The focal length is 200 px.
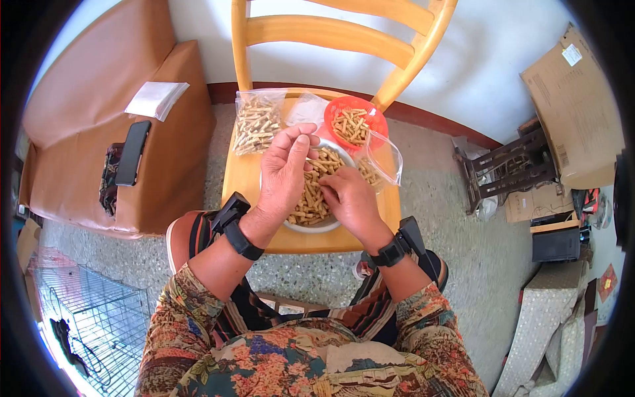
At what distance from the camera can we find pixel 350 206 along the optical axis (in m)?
0.33

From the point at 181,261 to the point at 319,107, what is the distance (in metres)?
0.48

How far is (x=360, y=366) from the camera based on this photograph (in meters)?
0.20

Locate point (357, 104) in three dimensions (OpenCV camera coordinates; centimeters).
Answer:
(9.7, -25.5, 49.5)

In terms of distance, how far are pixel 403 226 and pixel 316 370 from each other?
0.26 m

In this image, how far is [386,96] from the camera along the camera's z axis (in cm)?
48.6

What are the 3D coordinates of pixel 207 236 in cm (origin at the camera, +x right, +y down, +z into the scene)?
(-19.5, 6.2, 30.5)

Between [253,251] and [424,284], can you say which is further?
[424,284]

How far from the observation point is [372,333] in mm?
360

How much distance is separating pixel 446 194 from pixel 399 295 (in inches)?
38.68

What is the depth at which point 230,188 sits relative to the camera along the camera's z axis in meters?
0.41

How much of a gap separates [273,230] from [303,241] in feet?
0.53

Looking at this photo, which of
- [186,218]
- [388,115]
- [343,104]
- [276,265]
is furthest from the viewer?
[388,115]

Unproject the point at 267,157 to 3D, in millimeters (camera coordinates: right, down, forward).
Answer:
(-71, -56, 259)

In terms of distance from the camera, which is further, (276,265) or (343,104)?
(276,265)

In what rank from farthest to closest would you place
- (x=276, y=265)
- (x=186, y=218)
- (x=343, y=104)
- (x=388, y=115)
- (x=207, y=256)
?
(x=388, y=115) → (x=276, y=265) → (x=343, y=104) → (x=186, y=218) → (x=207, y=256)

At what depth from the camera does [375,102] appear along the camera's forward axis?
533 millimetres

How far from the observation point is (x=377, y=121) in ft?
1.62

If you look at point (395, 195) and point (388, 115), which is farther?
point (388, 115)

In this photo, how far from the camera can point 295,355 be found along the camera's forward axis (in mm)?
218

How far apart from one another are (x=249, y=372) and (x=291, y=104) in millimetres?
552

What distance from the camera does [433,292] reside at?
11.49 inches

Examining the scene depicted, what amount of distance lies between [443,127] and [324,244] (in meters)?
1.12
